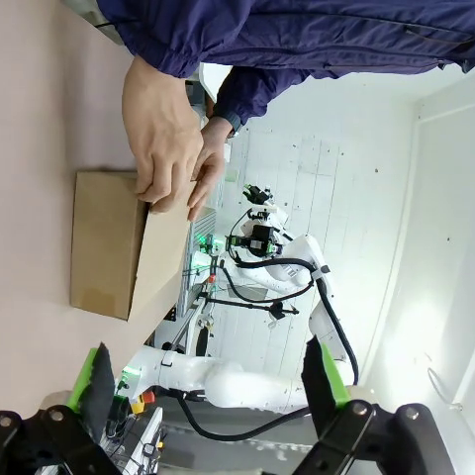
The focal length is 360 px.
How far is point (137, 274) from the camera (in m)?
0.428
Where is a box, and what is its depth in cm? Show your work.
Location: (127, 251)
Opposite edges: (123, 318), (134, 176)
Apparent size = √((134 − 123)² + (318 − 176)²) = 142 px
True size ≈ 17.6 cm
Depth = focal length × true size ÷ apparent size = 360 × 17.6 ÷ 142 = 44.6 cm
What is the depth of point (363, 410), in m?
0.101
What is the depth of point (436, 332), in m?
2.129
